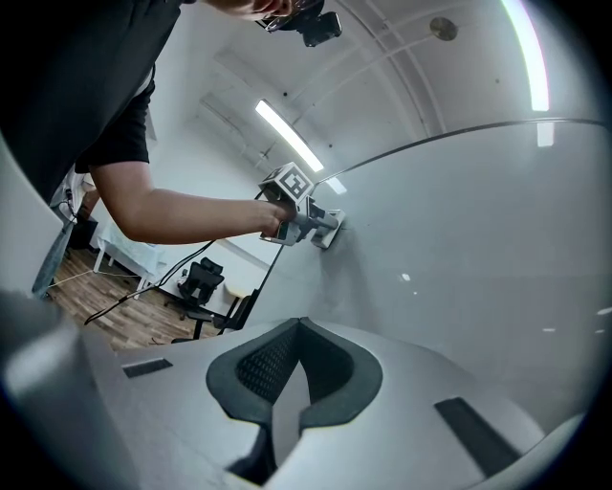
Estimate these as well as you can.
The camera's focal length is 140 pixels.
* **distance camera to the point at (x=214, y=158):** 8 ft
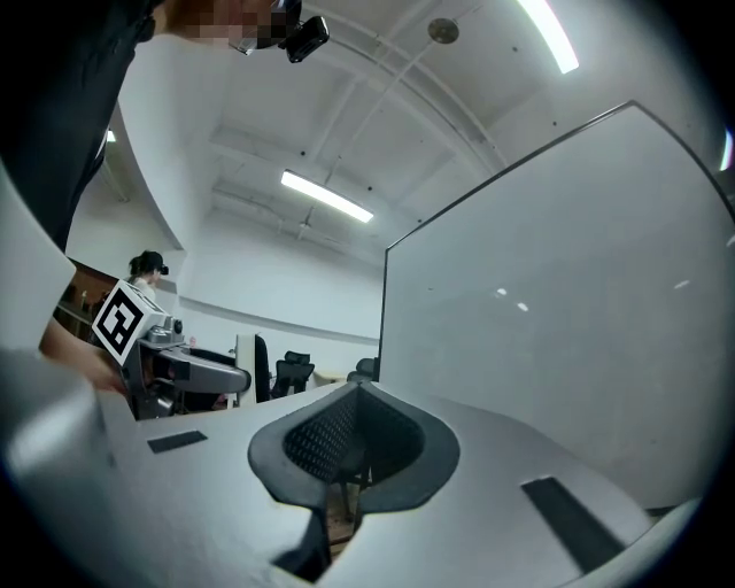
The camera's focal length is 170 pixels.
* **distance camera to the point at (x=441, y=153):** 6 ft
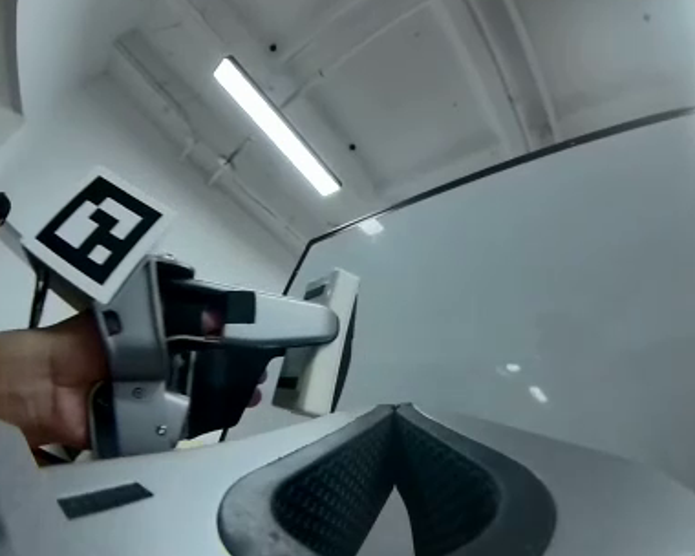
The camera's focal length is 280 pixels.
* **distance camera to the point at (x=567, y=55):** 4 ft
